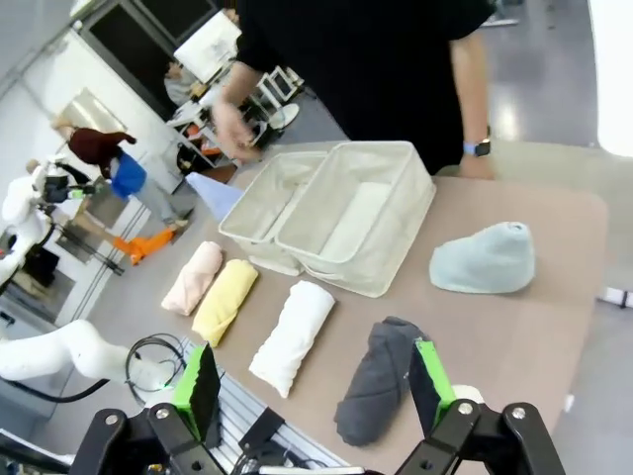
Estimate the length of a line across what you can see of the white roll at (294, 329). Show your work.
True size ≈ 20.7 cm
Opposite edges: (268, 382), (316, 285)
Size in the image = √((316 - 268)² + (382 - 285)²) = 108 px
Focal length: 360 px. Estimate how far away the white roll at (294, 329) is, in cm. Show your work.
Depth = focal length × true size / size in the image = 360 × 20.7 / 108 = 69.0 cm
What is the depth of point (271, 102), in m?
3.502
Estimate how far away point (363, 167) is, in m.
0.811
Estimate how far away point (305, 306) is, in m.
0.668
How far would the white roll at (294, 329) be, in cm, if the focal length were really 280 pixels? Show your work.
Depth = focal length × true size / size in the image = 280 × 20.7 / 108 = 53.7 cm
